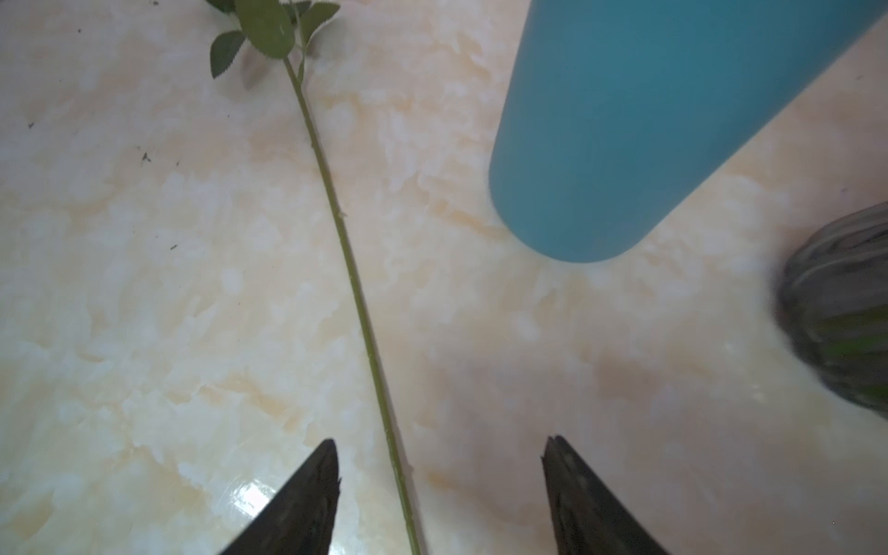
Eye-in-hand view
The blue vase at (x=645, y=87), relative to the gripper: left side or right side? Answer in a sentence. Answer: To grasp the blue vase at (x=645, y=87), the jaws have to slide right.
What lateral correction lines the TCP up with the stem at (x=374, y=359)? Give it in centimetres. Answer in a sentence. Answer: Lining my fingers up with the stem at (x=374, y=359) takes a sideways move of 3.4 centimetres left.
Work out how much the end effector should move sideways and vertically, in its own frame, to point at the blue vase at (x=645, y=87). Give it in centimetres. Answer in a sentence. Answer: The alignment correction needed for the blue vase at (x=645, y=87) in the tool frame is 5.8 centimetres right and 9.3 centimetres up.
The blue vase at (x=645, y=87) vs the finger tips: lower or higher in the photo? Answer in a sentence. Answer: The blue vase at (x=645, y=87) is higher in the photo.
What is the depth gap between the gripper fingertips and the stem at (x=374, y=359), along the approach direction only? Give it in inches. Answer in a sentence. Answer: The approach depth from the fingertips to the stem at (x=374, y=359) is about 2.8 inches.
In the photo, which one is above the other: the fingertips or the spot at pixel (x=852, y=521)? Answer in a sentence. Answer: In the photo, the fingertips are above the spot at pixel (x=852, y=521).
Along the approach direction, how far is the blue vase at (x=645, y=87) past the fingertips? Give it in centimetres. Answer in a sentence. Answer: Counting only the direction the gripper points, the blue vase at (x=645, y=87) is ahead of the jaw tips by 3.7 centimetres.
